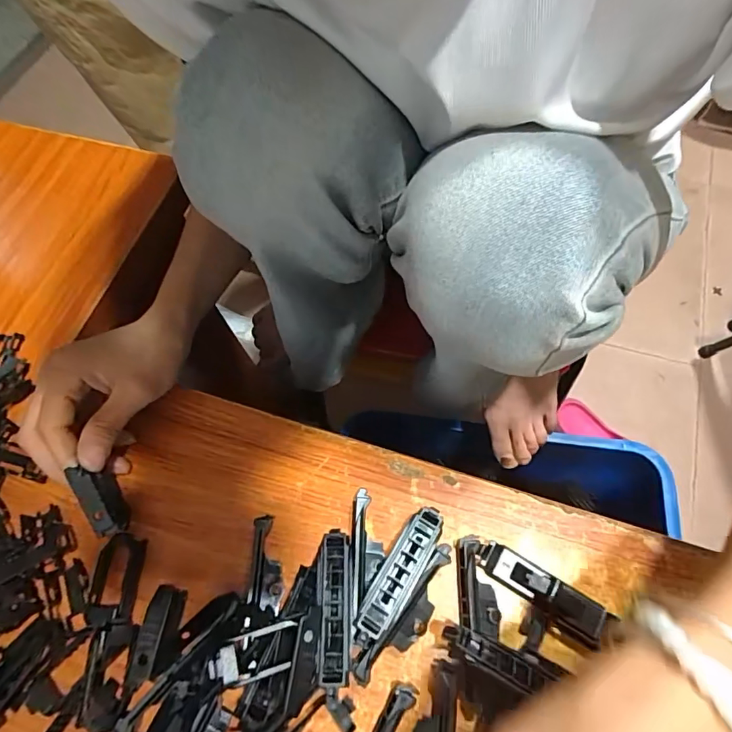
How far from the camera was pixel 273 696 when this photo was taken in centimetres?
23.9

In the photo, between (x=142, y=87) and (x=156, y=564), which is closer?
(x=156, y=564)

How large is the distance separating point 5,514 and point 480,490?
298 mm

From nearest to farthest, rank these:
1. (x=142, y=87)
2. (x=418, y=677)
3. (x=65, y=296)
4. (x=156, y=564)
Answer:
1. (x=418, y=677)
2. (x=156, y=564)
3. (x=65, y=296)
4. (x=142, y=87)

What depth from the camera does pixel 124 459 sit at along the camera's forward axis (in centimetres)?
30.8

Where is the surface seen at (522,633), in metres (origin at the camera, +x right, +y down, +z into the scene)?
(0.087, 0.148, 0.262)

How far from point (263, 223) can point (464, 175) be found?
0.101 metres

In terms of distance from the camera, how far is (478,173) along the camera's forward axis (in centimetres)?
19.2

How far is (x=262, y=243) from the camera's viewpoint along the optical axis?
0.828 ft

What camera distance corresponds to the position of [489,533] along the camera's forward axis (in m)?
0.283

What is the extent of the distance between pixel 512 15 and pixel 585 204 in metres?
0.074

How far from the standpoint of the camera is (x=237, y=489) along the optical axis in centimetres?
30.3

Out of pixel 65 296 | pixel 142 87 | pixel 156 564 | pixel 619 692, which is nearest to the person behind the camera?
pixel 619 692

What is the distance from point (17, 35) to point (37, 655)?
2017mm

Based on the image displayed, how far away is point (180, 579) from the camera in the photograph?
280 millimetres

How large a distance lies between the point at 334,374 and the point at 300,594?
229 mm

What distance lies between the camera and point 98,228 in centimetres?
39.9

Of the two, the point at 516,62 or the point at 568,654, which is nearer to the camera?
the point at 516,62

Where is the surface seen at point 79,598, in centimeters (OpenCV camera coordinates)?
(-17.0, 13.8, 28.1)

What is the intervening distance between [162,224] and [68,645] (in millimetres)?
324

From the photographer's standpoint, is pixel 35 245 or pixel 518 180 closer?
pixel 518 180

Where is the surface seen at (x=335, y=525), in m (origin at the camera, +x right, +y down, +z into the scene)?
(-0.019, 0.098, 0.291)

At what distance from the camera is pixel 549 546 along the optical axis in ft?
0.914
